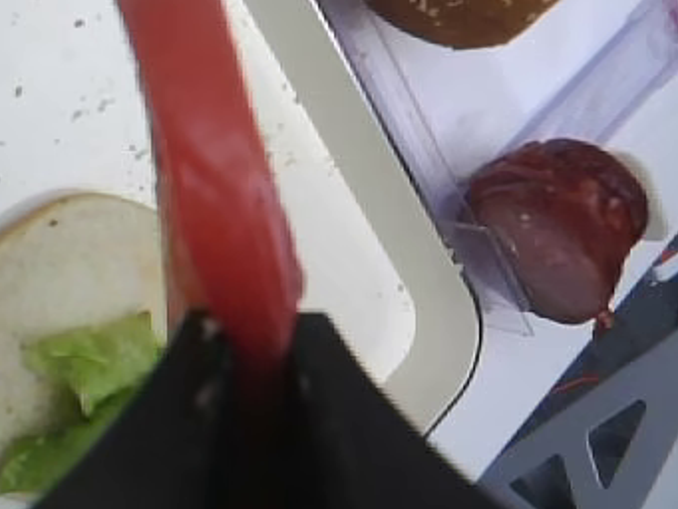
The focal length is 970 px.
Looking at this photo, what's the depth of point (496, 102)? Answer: ~15.2 inches
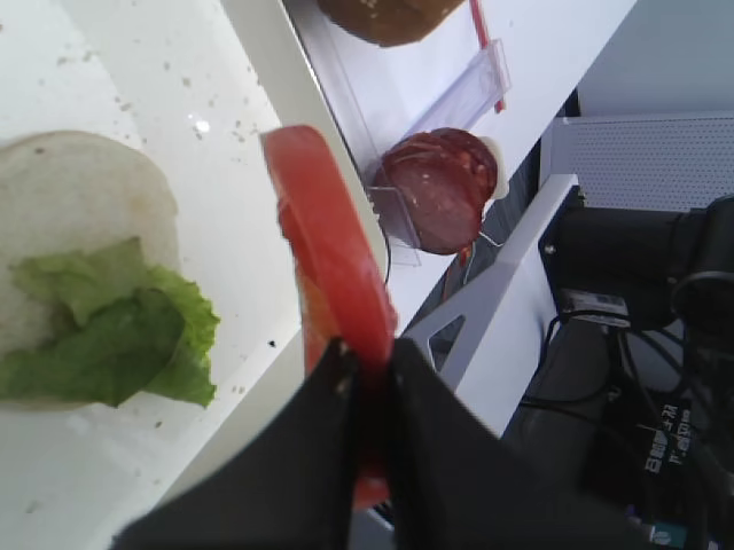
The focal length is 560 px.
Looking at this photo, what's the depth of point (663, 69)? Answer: ~63.1 inches
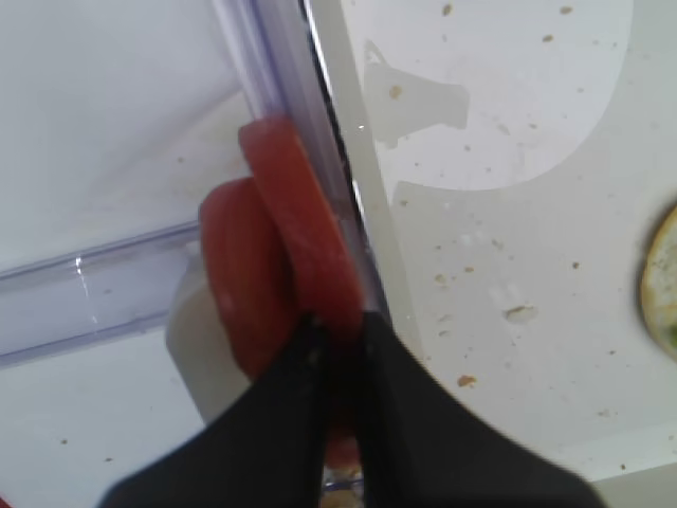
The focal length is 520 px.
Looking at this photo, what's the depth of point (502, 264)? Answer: ~7.0 inches
